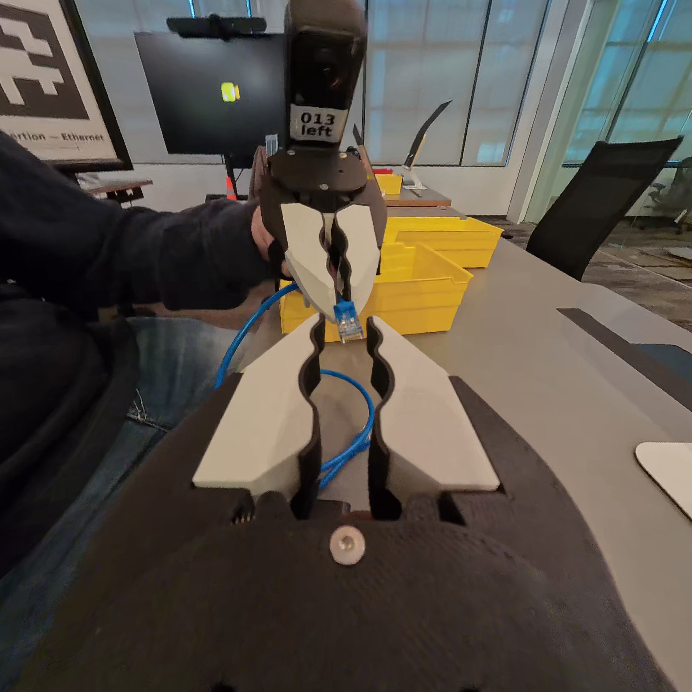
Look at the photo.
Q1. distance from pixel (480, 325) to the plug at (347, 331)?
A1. 43.9 cm

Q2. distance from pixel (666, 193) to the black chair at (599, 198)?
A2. 497.2 cm

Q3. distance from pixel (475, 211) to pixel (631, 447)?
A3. 539.5 cm

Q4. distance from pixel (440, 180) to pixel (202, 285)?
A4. 520.0 cm

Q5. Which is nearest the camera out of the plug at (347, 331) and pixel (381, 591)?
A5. pixel (381, 591)

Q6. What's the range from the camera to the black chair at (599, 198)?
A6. 103.7 cm

